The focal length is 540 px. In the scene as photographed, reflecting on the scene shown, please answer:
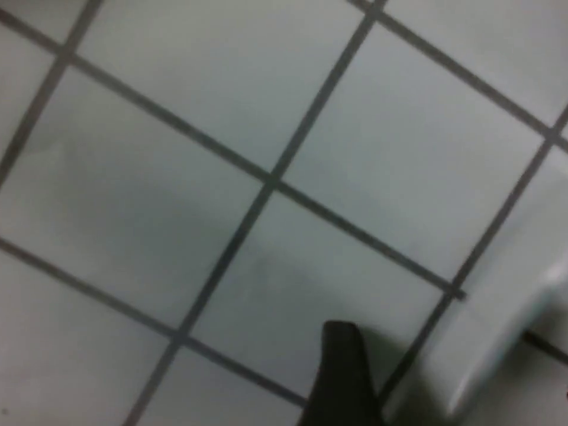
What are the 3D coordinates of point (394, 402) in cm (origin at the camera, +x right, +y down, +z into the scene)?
(2.7, 4.5, 12.8)

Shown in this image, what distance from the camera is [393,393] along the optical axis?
0.128 m

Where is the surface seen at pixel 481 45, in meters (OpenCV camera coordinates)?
(0.043, -0.036, 0.118)

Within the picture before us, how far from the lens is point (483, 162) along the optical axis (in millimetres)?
122

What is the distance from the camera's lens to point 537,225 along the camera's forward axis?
0.125 meters

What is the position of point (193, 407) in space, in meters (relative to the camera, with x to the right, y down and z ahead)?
(-0.021, 0.045, 0.122)

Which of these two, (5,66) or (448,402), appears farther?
(448,402)

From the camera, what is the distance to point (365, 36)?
11.5 cm

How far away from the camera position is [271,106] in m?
0.115

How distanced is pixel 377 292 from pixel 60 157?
0.245 feet

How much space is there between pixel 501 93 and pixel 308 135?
44 mm

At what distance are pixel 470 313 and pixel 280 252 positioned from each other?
0.156 ft

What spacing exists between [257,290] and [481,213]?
0.178ft

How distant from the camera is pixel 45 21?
0.106m

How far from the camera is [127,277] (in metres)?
0.116

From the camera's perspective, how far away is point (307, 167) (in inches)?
4.62

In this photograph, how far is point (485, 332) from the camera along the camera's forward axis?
0.418 ft

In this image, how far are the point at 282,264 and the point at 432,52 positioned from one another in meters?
0.056

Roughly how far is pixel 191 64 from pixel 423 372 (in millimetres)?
88
